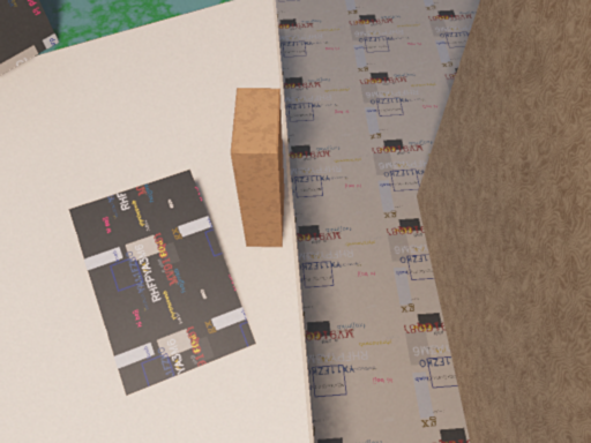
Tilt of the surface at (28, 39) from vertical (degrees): 0
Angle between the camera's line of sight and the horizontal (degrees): 60
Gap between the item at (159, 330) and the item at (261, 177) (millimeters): 14
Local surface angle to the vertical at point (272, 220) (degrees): 0
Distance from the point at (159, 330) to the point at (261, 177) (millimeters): 94
